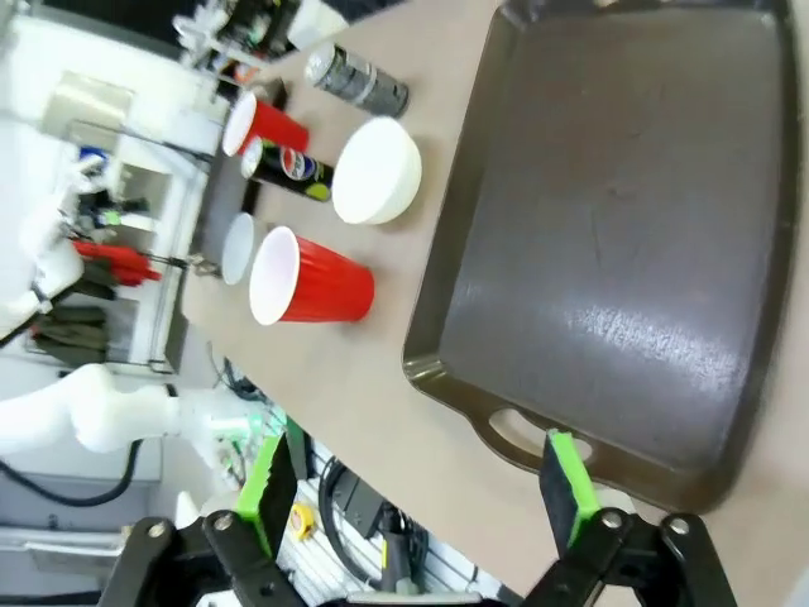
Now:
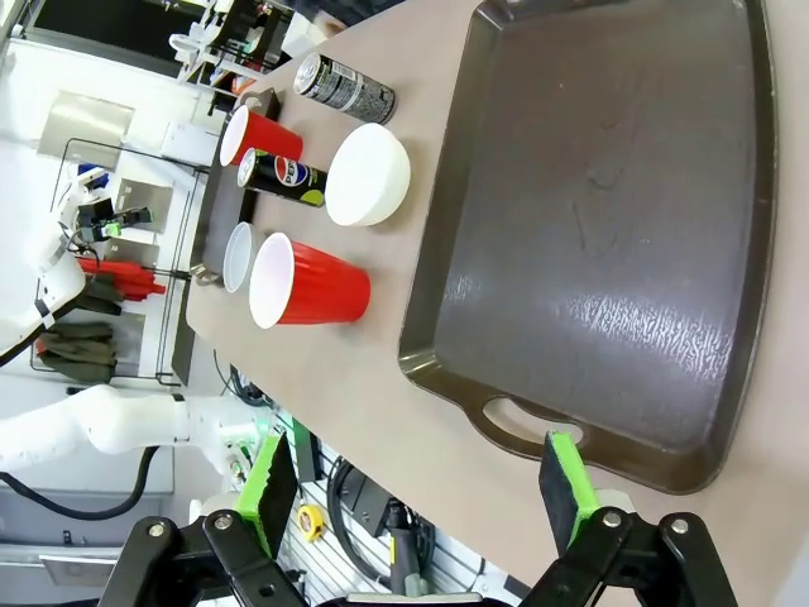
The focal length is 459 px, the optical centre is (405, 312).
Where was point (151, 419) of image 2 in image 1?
[142, 411]
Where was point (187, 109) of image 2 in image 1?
[190, 95]
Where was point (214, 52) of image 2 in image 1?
[219, 39]
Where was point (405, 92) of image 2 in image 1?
[418, 89]
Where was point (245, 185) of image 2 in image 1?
[251, 176]
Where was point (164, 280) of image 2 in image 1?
[161, 267]
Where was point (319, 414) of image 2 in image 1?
[316, 413]
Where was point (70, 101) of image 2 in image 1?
[72, 82]
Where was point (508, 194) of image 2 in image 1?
[524, 199]
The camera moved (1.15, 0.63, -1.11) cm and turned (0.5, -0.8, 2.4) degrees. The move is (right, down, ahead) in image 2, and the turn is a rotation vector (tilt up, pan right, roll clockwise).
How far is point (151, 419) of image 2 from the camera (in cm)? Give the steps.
In image 1: (142, 411)
Lens distortion: too large to triangulate
Depth by eye ≈ 82.4 cm
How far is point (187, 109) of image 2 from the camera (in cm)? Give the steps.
In image 1: (190, 95)
Lens distortion: too large to triangulate
Depth by eye ≈ 314.7 cm
